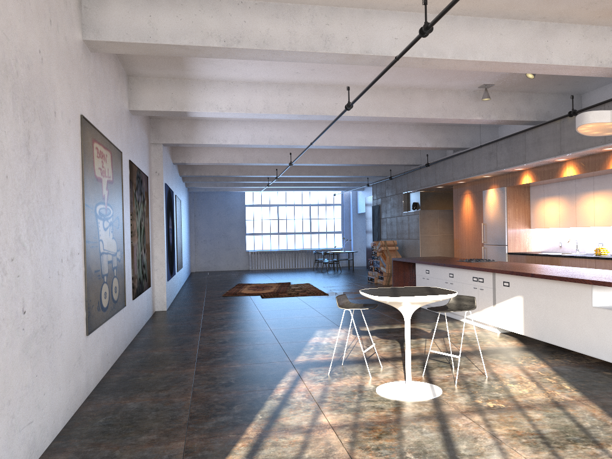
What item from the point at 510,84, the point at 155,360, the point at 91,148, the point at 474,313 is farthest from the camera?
the point at 510,84

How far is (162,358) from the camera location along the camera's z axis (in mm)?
6591

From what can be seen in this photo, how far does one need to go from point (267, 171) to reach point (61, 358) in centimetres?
1323

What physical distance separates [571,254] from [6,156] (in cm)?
958

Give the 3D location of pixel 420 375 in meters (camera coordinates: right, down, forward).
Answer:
(0.96, 1.41, 5.55)

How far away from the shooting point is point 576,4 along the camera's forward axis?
581 centimetres

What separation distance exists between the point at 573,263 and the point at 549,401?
525 centimetres

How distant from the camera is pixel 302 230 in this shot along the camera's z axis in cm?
2493

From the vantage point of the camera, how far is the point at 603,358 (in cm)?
558

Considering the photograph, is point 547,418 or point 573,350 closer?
point 547,418

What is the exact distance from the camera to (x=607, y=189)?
29.9ft

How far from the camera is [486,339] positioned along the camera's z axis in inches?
288

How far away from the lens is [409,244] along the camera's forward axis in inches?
612

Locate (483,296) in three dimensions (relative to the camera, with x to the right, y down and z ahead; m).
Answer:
(2.36, 0.84, 8.03)

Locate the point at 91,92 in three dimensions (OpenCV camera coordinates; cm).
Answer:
(-248, -155, 554)

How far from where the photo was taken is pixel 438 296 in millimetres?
4646

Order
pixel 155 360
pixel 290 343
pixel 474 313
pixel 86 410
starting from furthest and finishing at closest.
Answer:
pixel 474 313 → pixel 290 343 → pixel 155 360 → pixel 86 410

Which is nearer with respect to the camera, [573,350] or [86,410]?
[86,410]

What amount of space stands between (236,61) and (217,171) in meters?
9.59

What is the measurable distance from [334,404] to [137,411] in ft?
5.63

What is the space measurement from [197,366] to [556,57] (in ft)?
18.4

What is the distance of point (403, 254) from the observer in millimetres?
16055

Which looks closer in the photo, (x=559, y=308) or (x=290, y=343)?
(x=559, y=308)
